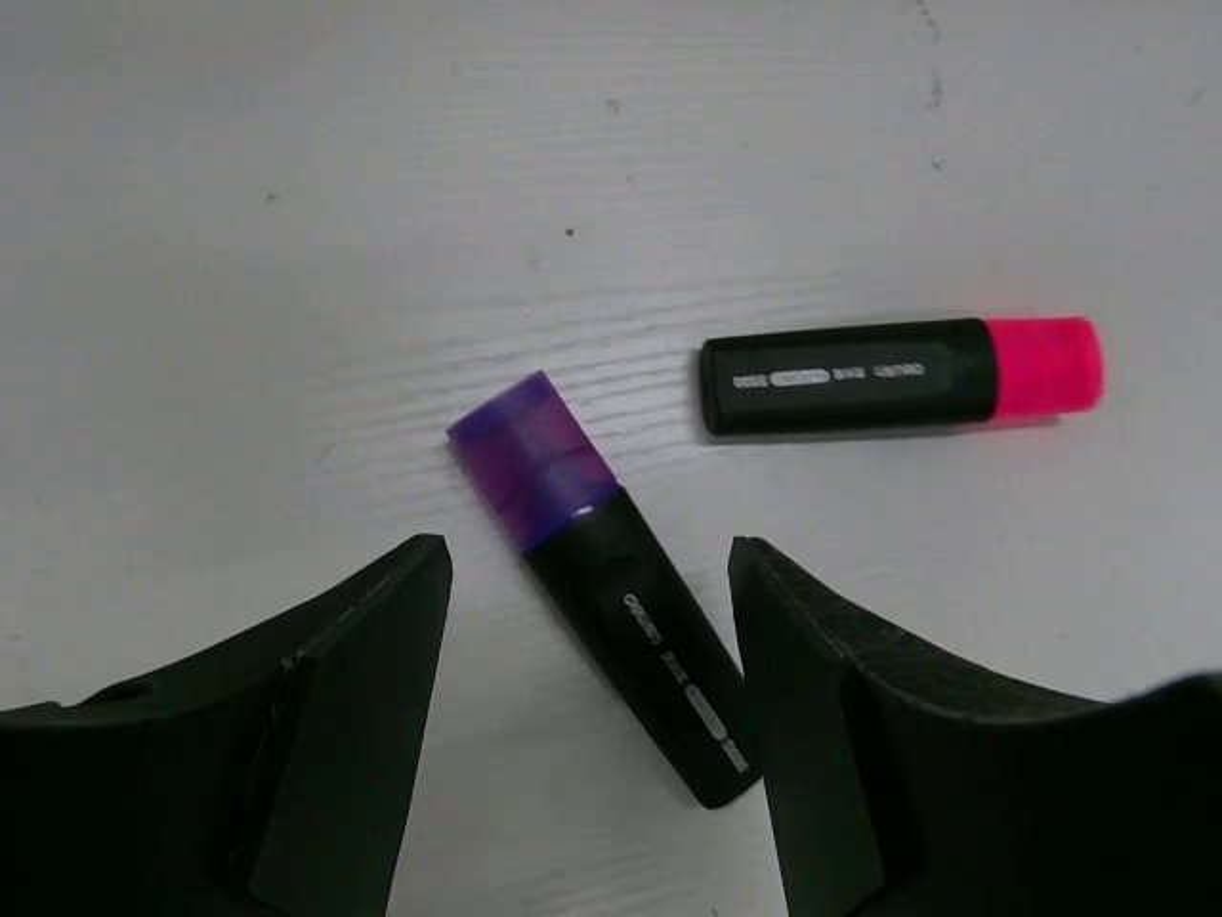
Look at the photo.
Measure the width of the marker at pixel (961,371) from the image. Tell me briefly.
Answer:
2.5 cm
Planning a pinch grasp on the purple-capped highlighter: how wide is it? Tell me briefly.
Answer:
The purple-capped highlighter: about 2.6 cm.
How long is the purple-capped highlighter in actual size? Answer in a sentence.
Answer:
It measures roughly 10.3 cm.
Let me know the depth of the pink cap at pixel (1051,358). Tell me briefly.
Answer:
18.8 cm.
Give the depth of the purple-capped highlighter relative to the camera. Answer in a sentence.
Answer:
That's 16.2 cm.
